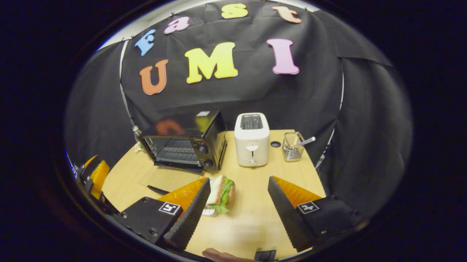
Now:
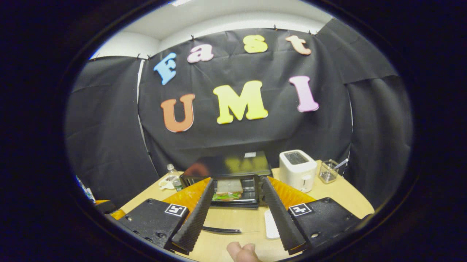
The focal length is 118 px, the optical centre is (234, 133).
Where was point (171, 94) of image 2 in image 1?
[148, 62]
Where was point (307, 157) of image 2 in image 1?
[263, 123]
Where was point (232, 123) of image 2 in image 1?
[200, 83]
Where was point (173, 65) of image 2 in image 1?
[152, 39]
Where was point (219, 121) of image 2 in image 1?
[188, 81]
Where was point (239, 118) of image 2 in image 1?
[208, 77]
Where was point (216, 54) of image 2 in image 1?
[191, 23]
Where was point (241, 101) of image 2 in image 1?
[210, 61]
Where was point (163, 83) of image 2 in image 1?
[142, 55]
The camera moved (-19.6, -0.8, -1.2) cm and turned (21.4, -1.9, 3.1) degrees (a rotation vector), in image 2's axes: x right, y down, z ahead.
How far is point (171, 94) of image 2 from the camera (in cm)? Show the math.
Match in image 1: (148, 62)
Lens distortion: too large to triangulate
Depth by eye ≈ 78.4 cm
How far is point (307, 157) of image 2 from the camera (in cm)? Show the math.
Match in image 1: (263, 123)
Lens distortion: too large to triangulate
Depth by eye ≈ 44.3 cm
